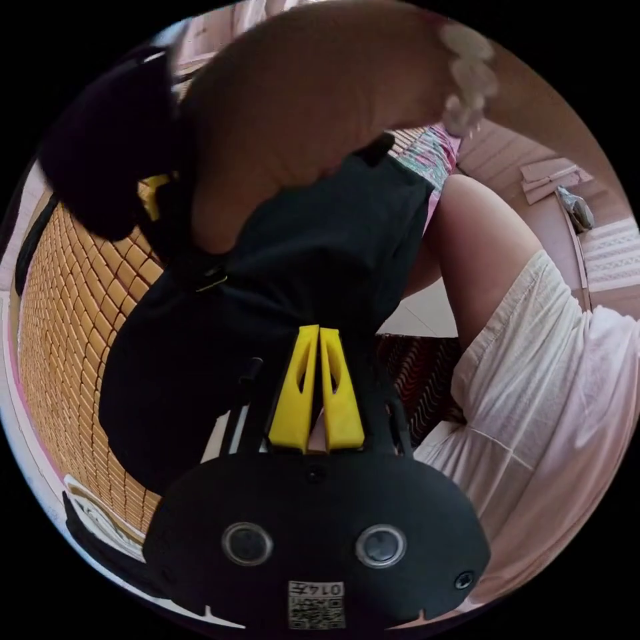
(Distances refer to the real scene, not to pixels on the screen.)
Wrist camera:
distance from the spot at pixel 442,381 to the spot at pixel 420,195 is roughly 38.1 centimetres
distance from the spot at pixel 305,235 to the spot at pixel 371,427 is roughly 21.8 centimetres
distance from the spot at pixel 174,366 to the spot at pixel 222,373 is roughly 6.7 centimetres
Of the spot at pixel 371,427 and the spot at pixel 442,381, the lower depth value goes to the spot at pixel 371,427.
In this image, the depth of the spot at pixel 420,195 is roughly 26.5 centimetres.
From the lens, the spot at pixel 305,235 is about 21.6 centimetres away.
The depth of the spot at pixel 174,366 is 18.5 centimetres.
